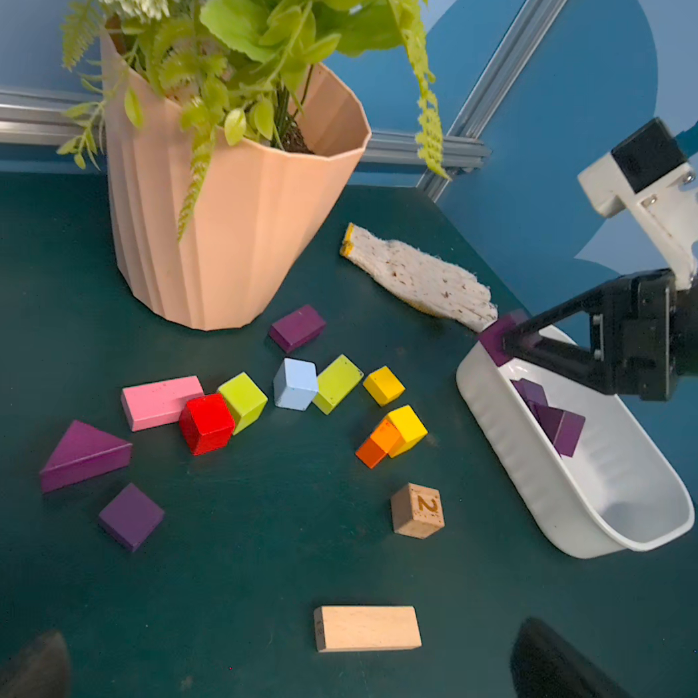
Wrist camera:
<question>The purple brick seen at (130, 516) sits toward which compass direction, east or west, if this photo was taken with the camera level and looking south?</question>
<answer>east</answer>
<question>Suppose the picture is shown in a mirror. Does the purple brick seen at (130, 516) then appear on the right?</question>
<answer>yes</answer>
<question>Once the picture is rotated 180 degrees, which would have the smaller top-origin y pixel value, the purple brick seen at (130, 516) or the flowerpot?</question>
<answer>the purple brick</answer>
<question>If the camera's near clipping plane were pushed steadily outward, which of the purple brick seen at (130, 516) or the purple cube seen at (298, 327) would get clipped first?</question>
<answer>the purple brick</answer>
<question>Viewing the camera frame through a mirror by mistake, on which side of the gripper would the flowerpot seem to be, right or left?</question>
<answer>right</answer>
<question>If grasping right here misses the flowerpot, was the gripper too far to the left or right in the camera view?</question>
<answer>right</answer>
